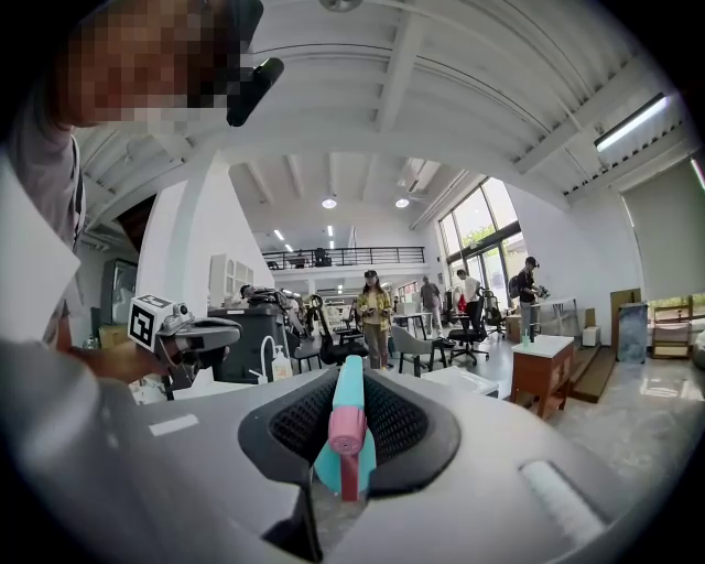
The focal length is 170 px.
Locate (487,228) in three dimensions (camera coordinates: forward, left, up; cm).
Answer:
(426.1, -420.0, 176.1)

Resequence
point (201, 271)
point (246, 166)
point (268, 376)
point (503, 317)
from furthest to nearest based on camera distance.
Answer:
point (246, 166) → point (503, 317) → point (268, 376) → point (201, 271)

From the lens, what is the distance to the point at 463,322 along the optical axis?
219.0 cm

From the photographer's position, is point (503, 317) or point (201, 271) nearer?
point (201, 271)

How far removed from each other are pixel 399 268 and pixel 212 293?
6.697m

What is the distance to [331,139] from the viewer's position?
114.7 cm

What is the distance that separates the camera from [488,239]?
4207mm

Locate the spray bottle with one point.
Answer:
(349, 442)

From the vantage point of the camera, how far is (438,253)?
21.719 ft

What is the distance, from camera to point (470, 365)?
2.073 meters

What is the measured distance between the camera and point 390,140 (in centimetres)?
117.5

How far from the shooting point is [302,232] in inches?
328.92

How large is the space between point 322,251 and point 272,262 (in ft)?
7.439

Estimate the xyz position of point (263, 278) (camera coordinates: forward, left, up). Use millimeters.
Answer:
(4209, 2480, 168)

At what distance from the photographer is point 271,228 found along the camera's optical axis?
7.273 m

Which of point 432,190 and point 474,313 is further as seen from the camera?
point 432,190

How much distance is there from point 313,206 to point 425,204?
16.980 ft

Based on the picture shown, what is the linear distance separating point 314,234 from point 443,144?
7.986 metres
